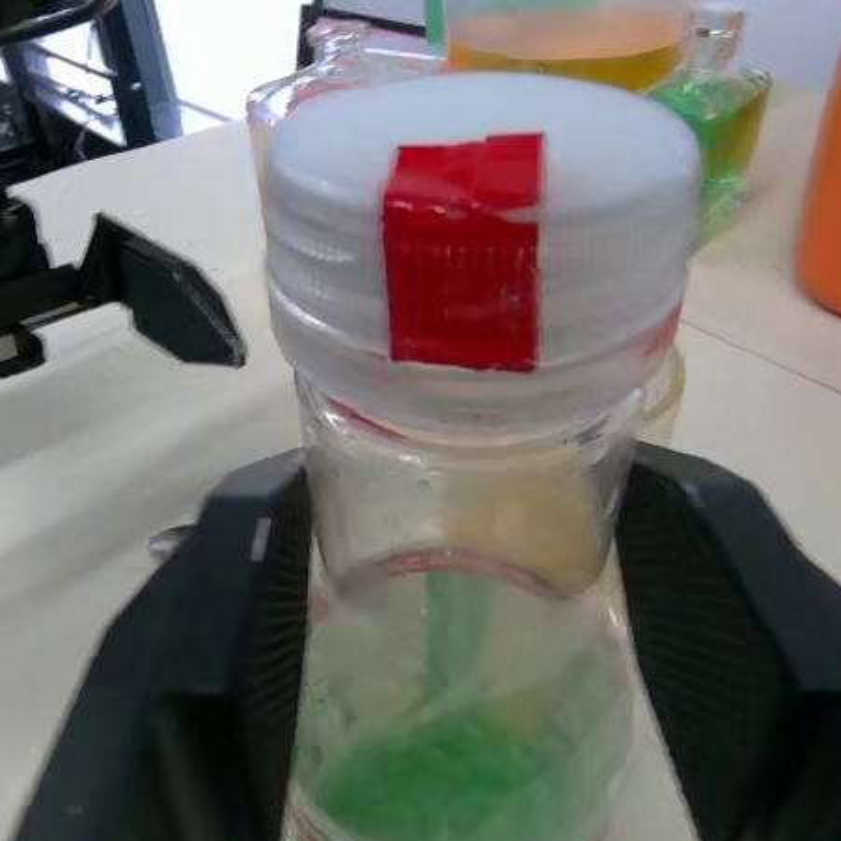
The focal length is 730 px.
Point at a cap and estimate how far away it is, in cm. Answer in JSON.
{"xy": [480, 222], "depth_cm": 5.5}
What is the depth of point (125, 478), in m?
0.31
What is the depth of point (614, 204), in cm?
5.6
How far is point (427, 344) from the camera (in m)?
0.06
